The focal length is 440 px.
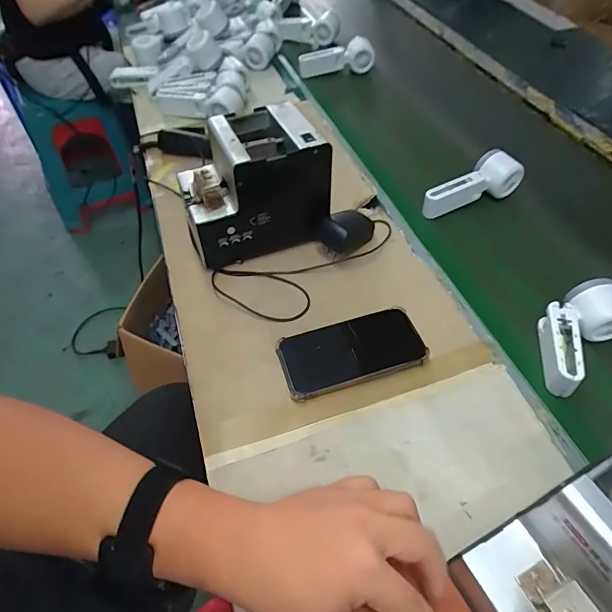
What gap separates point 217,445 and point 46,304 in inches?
61.49

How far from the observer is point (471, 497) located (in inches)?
16.12

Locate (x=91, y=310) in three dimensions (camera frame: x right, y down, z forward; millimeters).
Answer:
(-818, 16, 1665)

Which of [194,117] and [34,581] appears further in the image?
[194,117]

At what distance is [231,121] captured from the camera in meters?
0.60

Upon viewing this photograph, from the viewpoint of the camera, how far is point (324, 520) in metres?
0.28

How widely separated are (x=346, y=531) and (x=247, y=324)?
0.967 ft

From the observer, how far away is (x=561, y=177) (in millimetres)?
844

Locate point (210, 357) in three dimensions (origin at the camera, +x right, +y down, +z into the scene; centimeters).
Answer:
(-10.9, 5.8, 49.7)

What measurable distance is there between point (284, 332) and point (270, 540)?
276 millimetres

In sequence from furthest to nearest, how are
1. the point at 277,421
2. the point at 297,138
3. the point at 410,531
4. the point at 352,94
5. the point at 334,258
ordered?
the point at 352,94, the point at 334,258, the point at 297,138, the point at 277,421, the point at 410,531

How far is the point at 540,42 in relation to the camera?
116.9 cm

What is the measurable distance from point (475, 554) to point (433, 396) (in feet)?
0.59

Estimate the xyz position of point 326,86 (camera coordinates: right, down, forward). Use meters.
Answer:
(0.048, -0.518, 1.028)

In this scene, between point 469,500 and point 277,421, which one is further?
point 277,421

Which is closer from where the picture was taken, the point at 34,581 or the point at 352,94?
the point at 34,581

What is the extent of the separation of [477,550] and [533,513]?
50mm

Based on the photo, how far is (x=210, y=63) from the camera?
0.94 metres

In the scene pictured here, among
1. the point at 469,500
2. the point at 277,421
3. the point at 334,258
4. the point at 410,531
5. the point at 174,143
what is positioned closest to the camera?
the point at 410,531

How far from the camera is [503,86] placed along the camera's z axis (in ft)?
3.22

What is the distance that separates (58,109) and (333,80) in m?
1.28

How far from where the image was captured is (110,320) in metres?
1.57

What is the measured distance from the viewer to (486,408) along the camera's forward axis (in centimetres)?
46.0
